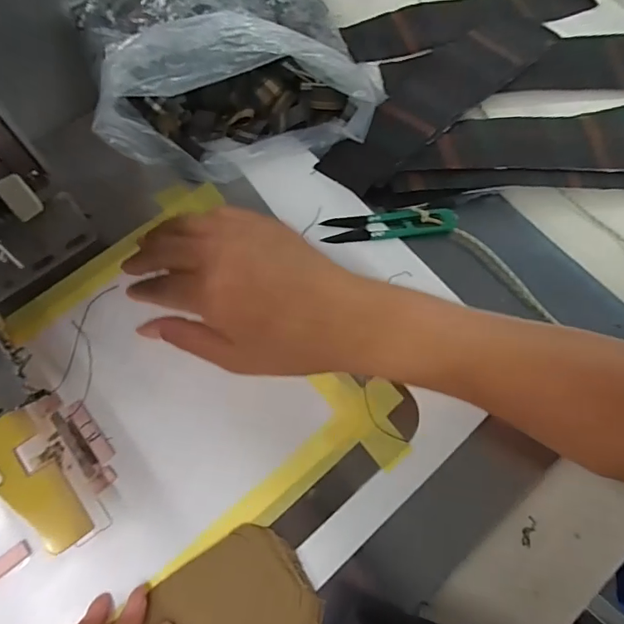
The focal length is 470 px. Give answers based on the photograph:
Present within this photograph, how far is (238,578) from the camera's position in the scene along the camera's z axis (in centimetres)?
28.2

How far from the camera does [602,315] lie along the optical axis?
0.353 meters

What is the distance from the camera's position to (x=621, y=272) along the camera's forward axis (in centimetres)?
37.1

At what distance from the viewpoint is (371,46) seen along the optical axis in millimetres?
453

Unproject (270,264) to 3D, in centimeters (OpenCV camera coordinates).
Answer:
(-2.1, -2.5, 23.7)

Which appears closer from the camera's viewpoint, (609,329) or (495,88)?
(609,329)

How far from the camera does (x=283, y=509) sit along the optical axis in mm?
300

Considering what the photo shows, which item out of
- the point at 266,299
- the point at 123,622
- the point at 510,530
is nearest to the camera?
the point at 266,299

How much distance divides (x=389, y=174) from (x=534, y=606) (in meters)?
0.310

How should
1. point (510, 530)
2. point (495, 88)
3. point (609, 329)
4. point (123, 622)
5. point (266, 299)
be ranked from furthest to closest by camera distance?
point (495, 88), point (609, 329), point (510, 530), point (123, 622), point (266, 299)

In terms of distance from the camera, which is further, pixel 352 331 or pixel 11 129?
pixel 11 129

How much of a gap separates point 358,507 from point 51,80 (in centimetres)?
46.1

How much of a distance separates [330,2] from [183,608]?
61.8 cm

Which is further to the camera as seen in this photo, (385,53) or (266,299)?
(385,53)

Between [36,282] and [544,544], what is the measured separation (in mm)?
378

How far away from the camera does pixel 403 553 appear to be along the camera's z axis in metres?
0.386

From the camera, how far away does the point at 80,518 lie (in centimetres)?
26.9

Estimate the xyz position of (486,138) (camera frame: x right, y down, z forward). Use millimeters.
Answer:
(147, -146, 394)

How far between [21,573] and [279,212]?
30.9cm

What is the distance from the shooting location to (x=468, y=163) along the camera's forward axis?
1.250 feet

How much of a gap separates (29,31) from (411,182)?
438 millimetres

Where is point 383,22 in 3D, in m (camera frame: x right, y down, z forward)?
(0.071, -0.289, 0.459)

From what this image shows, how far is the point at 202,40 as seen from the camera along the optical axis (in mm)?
312
